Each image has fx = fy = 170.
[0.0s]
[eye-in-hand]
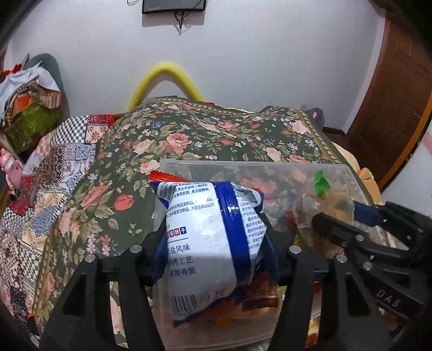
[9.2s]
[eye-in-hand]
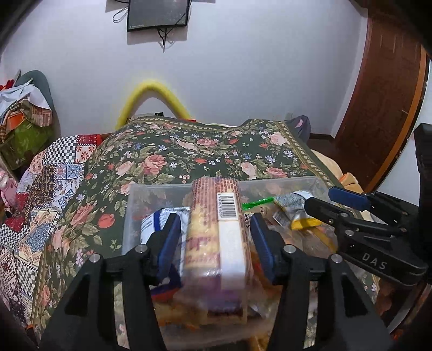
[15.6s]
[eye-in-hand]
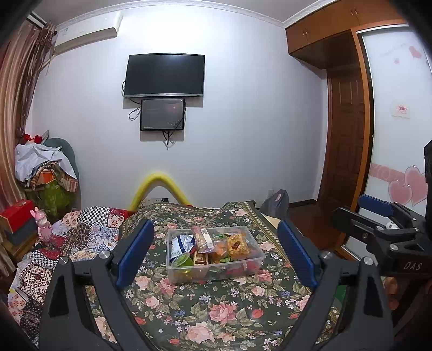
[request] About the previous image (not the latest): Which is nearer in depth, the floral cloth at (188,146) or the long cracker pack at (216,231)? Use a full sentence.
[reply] Of the long cracker pack at (216,231) and the floral cloth at (188,146), the one nearer the lens is the long cracker pack.
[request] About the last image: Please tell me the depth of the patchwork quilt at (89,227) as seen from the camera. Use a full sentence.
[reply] Relative to the camera, the patchwork quilt at (89,227) sits at a depth of 29.4 inches.
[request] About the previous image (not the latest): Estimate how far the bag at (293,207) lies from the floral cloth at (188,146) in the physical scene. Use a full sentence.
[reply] The distance from the floral cloth at (188,146) to the bag at (293,207) is 12.4 inches.
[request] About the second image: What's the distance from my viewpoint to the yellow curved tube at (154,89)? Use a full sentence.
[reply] Measured from the camera, the yellow curved tube at (154,89) is 40.6 inches away.
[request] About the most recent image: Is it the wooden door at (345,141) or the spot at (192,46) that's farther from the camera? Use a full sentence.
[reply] For the wooden door at (345,141) versus the spot at (192,46), the deeper object is the wooden door at (345,141).
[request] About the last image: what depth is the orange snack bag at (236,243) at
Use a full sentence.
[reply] The distance between the lens and the orange snack bag at (236,243) is 15.8 inches.
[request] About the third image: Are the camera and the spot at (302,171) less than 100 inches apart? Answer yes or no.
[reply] yes
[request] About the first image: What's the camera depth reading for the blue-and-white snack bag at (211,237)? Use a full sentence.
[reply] Along the camera's viewing axis, the blue-and-white snack bag at (211,237) is 3.0 inches out.
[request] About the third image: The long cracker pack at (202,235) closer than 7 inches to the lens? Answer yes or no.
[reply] no
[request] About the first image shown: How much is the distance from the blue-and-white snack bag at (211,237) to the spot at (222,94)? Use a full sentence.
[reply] The vector from the blue-and-white snack bag at (211,237) to the spot at (222,94) has a length of 52.0 inches.
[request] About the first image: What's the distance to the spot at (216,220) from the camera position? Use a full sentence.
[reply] The picture puts the spot at (216,220) at a depth of 3.2 inches.
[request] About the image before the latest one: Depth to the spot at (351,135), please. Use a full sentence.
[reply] The spot at (351,135) sits 57.0 inches from the camera.
